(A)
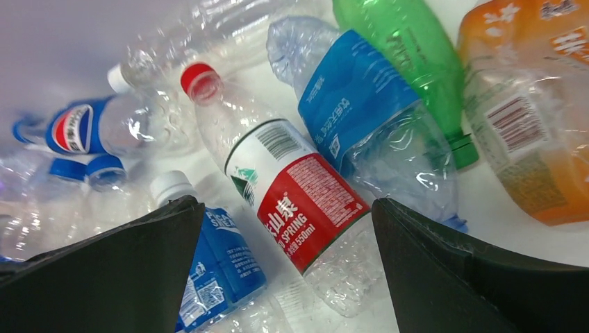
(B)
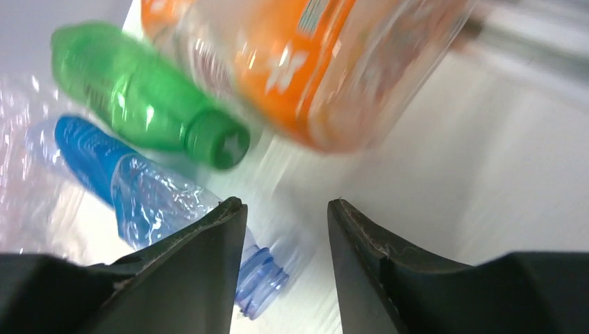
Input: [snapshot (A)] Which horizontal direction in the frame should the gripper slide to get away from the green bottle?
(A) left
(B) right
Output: (A)
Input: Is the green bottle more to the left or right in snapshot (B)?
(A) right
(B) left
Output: (B)
